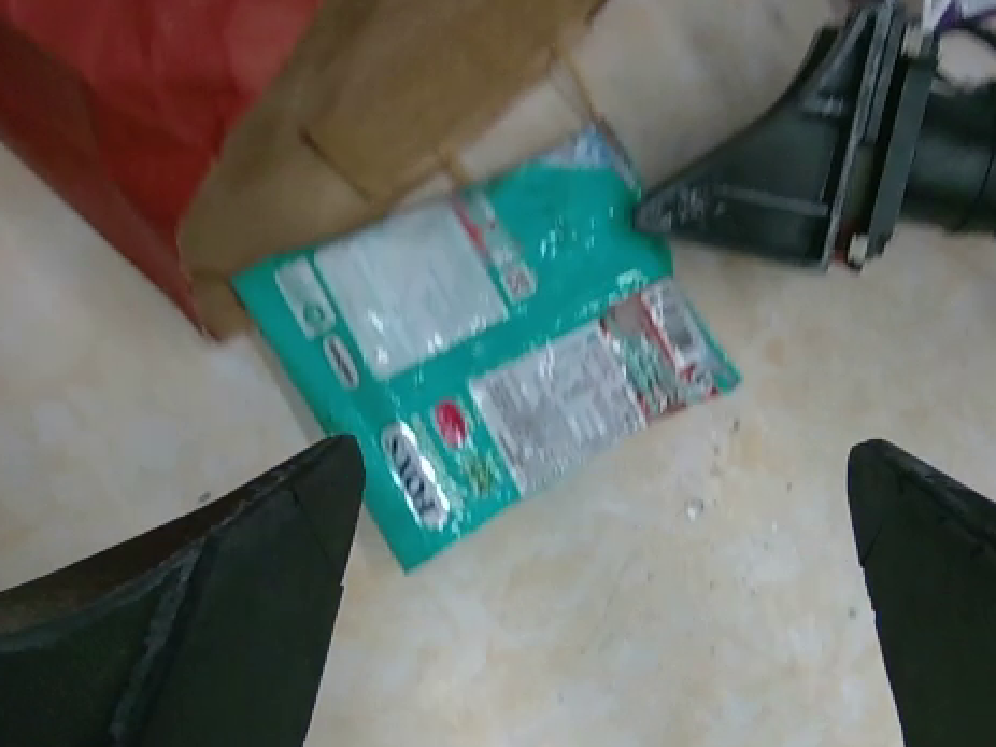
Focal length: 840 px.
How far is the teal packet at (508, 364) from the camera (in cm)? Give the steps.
Actual span: about 12.2 cm
Edge pixels: (420, 207), (567, 468)
Apparent span = sqrt((567 - 420)^2 + (468 - 207)^2) = 300 px
Distance = focal length * actual span / apparent span = 840 * 12.2 / 300 = 34.2 cm
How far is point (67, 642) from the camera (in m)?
0.070
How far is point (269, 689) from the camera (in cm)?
11.1
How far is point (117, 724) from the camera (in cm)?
7.7
